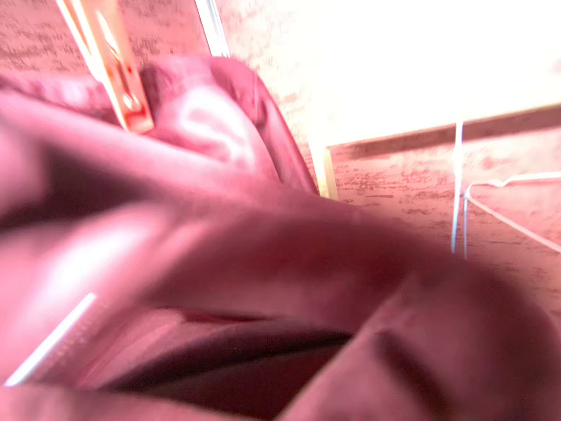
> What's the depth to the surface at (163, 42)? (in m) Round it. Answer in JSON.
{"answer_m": 0.48}
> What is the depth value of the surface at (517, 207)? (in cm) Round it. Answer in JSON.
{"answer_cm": 43}
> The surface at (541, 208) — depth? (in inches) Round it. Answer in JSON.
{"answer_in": 16}
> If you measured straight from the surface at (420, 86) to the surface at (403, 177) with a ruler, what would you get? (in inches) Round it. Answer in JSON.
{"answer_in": 7}
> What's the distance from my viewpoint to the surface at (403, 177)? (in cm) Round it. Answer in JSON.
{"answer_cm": 51}
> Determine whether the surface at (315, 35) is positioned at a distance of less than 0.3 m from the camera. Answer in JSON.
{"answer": false}
